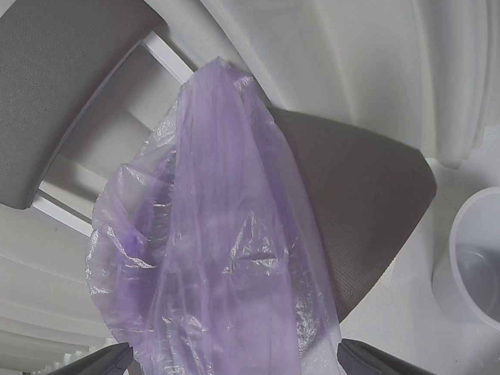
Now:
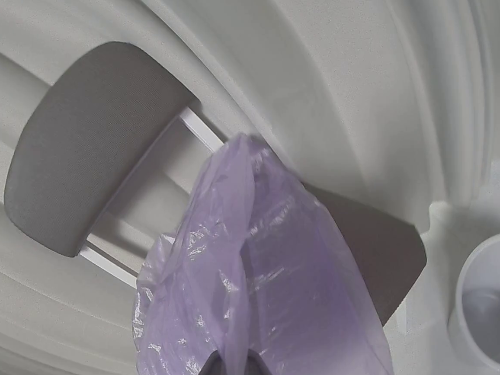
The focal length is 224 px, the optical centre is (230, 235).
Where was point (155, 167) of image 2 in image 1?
[116, 102]
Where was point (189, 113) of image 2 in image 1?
[155, 39]
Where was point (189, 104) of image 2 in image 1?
[154, 27]
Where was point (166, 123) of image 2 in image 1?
[127, 48]
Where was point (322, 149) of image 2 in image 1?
[308, 78]
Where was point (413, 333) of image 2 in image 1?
[394, 289]
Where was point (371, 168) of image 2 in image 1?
[360, 109]
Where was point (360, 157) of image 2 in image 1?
[348, 96]
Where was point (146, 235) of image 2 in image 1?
[105, 179]
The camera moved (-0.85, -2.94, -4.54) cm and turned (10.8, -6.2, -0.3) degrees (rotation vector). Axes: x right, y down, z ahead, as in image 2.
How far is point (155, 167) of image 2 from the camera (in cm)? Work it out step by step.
Match in image 1: (116, 102)
Lens distortion: too large to triangulate
Depth by eye ≈ 45.8 cm
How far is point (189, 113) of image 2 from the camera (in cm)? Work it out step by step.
Match in image 1: (155, 39)
Lens distortion: too large to triangulate
Depth by eye ≈ 38.7 cm
